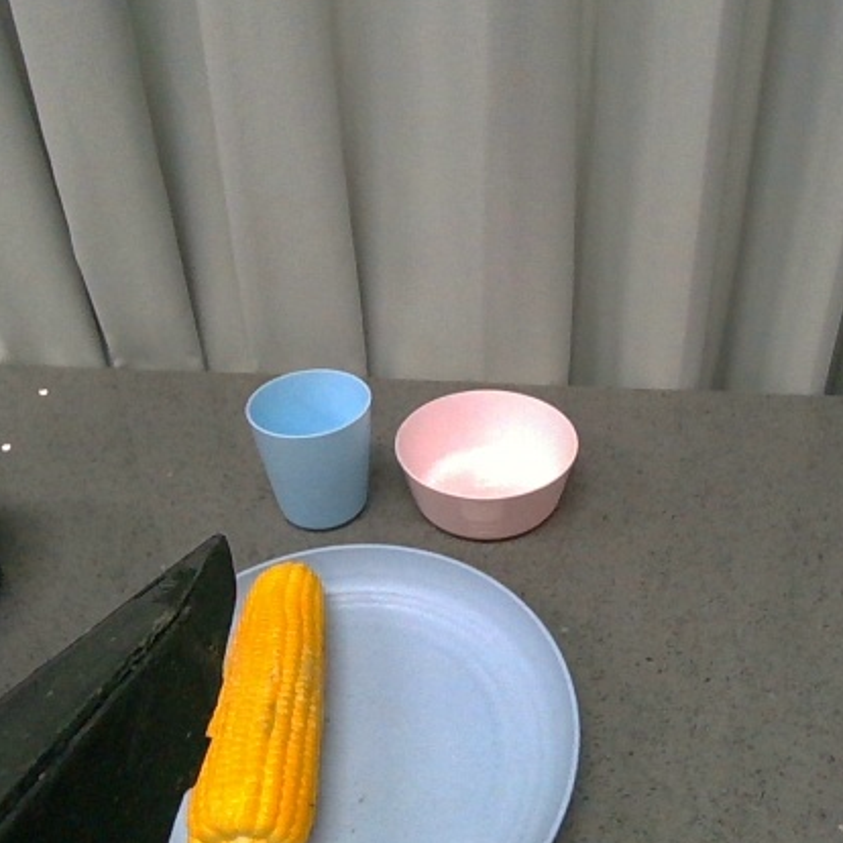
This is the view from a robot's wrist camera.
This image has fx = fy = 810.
<question>distance from camera to the corn (mm)?</question>
<answer>Approx. 320 mm</answer>
<question>Give me the side offset to the corn, measured from the fingertips. Measure in mm.</question>
<answer>Left 100 mm</answer>
<question>Up or down from the gripper's aim in the wrist cam: how far to the corn (mm)?</question>
<answer>Down 233 mm</answer>
